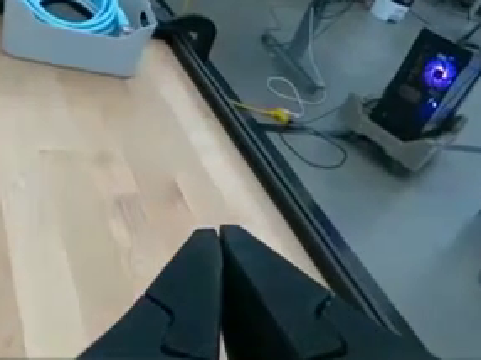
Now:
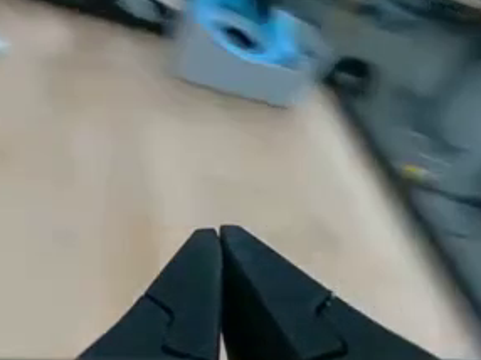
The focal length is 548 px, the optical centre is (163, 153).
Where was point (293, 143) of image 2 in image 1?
[135, 107]
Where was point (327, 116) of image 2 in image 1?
[169, 77]
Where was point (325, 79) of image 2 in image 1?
[164, 40]
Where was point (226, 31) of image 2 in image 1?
[53, 2]
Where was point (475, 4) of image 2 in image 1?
out of view
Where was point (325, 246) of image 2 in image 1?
[166, 201]
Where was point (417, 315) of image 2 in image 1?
hidden
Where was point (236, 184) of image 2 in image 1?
[76, 154]
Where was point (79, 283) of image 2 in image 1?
out of view
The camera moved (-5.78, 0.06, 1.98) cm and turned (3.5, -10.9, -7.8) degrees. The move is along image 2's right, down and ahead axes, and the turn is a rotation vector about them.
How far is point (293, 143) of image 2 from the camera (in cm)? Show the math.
In image 1: (135, 107)
Lens distortion: small
Corrected for the turn = (135, 107) rotated by (-3.5, 10.9, 7.8) degrees = (244, 144)
Shift in x = 244 - 293 = -49 px
Pixels from centre = 244 - 163 = 81 px
Depth = (focal length * move right - pixels from centre * move ahead) / shift = (548 * (-5.78) - 81 * 1.98) / (-49) = (-3167.44 - 160.38) / (-49) = -3327.82 / (-49) = 67.9 cm
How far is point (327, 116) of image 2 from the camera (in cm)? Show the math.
In image 1: (169, 77)
Lens distortion: small
Corrected for the turn = (169, 77) rotated by (-3.5, 10.9, 7.8) degrees = (282, 118)
Shift in x = 282 - 327 = -45 px
Pixels from centre = 282 - 163 = 119 px
Depth = (focal length * move right - pixels from centre * move ahead) / shift = (548 * (-5.78) - 119 * 1.98) / (-45) = (-3167.44 - 235.62) / (-45) = -3403.06 / (-45) = 75.6 cm
